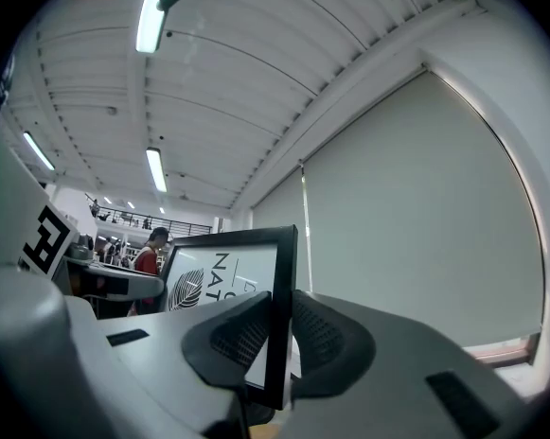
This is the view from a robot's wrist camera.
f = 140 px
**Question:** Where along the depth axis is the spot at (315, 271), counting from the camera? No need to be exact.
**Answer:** 5ft.

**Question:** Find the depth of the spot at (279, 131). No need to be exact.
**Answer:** 7ft.

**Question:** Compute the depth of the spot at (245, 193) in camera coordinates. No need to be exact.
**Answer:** 11ft.

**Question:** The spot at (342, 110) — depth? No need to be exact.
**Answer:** 5ft.

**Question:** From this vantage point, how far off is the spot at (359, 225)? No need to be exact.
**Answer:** 4ft.

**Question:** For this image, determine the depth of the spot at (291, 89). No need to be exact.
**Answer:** 5ft.

